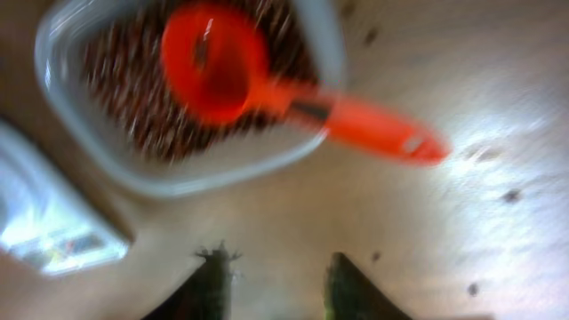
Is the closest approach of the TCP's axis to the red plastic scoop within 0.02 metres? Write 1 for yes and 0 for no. 0
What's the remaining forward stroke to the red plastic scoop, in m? 0.100 metres
